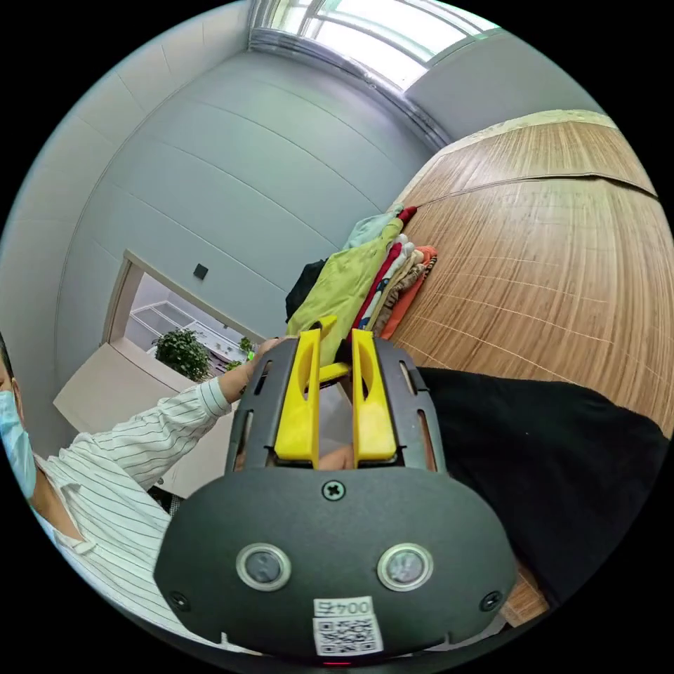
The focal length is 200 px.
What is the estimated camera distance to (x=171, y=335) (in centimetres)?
210.3

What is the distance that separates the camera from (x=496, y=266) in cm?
33.7

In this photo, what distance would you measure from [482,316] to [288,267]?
5.315ft

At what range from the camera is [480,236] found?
40.3 centimetres

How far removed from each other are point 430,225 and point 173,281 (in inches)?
77.30

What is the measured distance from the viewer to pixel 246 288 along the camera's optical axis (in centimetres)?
158.8

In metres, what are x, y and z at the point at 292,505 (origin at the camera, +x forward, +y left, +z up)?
(0.041, 0.012, -0.043)

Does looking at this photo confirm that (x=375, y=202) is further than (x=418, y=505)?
Yes

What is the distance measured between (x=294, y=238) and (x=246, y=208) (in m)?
0.505

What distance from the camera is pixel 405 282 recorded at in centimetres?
50.4

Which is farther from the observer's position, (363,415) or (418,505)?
(363,415)

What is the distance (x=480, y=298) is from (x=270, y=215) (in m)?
1.707

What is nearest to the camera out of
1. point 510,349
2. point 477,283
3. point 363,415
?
point 363,415

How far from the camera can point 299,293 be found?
91.7 cm

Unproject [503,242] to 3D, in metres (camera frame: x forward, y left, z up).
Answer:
(0.334, -0.390, 0.239)

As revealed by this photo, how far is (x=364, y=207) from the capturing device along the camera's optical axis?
5.186 feet

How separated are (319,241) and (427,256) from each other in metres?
1.349

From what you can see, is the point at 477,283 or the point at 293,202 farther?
the point at 293,202

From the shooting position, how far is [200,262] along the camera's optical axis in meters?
1.381

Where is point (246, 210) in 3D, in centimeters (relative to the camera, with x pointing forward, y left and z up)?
(134.2, 79.0, 112.7)

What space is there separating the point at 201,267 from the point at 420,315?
1.784 m

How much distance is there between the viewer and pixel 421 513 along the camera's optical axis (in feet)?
0.125

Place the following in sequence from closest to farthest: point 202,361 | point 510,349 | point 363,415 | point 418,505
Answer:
point 418,505 < point 363,415 < point 510,349 < point 202,361
